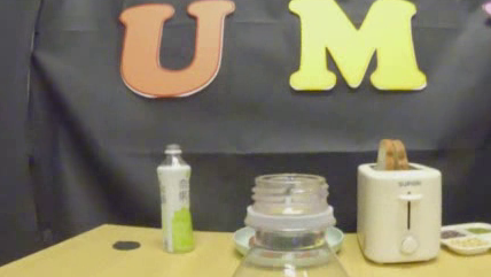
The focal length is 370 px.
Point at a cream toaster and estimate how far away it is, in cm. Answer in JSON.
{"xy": [396, 192], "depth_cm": 56.2}
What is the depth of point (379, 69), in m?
0.89
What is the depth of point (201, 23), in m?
0.89
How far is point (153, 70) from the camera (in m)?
0.88
